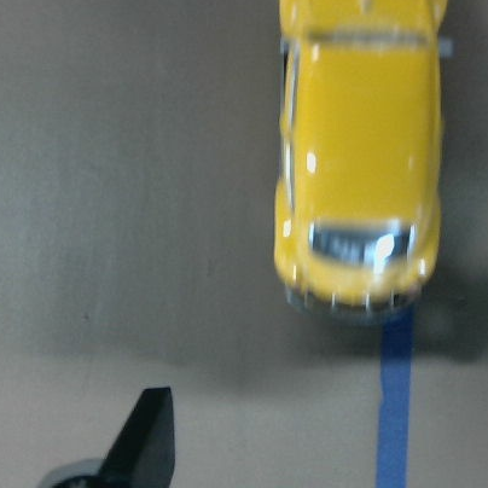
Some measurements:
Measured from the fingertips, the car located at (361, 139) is 3 in away.
